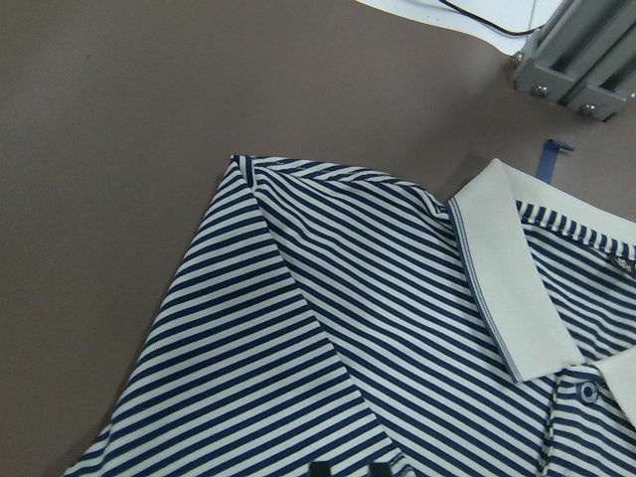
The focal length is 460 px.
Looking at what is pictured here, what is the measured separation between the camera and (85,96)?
0.848 ft

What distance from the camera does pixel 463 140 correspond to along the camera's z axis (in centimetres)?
28.2

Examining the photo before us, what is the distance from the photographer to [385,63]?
296 millimetres

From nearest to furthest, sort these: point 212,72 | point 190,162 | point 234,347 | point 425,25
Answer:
1. point 234,347
2. point 190,162
3. point 212,72
4. point 425,25

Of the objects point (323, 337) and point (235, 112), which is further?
point (235, 112)

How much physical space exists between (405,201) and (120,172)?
15.3cm

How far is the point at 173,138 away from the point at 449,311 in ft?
0.578

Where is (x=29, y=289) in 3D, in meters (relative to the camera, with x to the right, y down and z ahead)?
(-0.136, 0.023, 0.217)

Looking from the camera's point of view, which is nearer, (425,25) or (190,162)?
(190,162)

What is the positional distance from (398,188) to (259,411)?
13.5 centimetres

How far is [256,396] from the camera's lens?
0.208 m

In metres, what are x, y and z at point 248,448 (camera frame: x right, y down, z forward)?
(-0.030, 0.089, 0.199)

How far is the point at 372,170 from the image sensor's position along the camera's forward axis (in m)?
0.263

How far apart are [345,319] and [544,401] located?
105 mm

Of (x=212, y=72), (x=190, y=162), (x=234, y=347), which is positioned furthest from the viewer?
(x=212, y=72)

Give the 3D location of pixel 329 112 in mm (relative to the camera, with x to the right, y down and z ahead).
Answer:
(7, -77, 276)

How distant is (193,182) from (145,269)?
5.3 cm

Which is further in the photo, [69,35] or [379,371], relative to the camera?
[69,35]

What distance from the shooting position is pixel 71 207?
23.4 centimetres

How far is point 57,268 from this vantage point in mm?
222

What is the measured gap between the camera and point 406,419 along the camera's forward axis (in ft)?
0.703

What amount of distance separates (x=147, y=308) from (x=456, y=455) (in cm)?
16.0

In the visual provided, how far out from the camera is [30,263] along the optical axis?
0.726 feet
